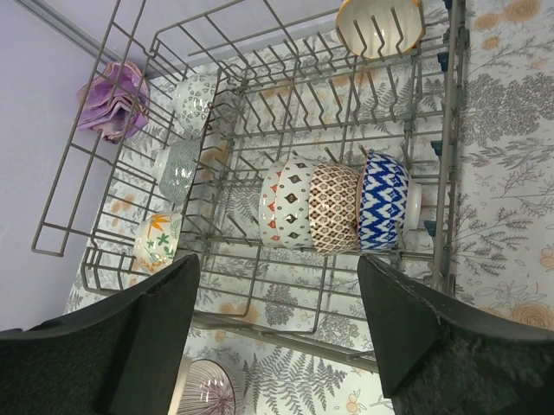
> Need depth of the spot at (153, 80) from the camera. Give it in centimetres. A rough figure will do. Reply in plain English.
In camera coordinates, the spot at (153, 80) has a depth of 89 centimetres.
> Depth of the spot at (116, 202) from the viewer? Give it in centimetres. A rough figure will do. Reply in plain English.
Relative to the camera, the spot at (116, 202) sits at a depth of 79 centimetres.
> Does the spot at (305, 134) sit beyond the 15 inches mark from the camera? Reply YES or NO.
YES
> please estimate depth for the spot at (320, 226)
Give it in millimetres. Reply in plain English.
The z-distance from the camera to the spot at (320, 226) is 361 millimetres.
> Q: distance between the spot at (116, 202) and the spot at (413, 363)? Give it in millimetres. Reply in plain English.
Measured point to point, the spot at (116, 202) and the spot at (413, 363) are 823 millimetres apart.
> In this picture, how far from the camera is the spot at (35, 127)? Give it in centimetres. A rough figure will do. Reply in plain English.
The spot at (35, 127) sits 75 centimetres from the camera.
